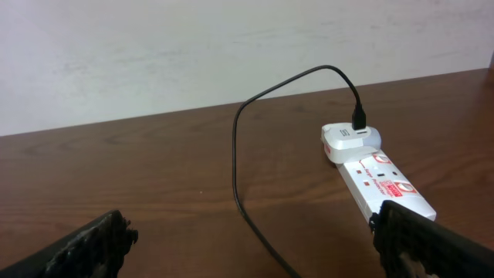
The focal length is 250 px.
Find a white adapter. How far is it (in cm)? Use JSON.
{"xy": [376, 181], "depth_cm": 29.2}
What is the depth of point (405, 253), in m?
0.079
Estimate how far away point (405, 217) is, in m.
0.076
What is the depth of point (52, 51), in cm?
55.3
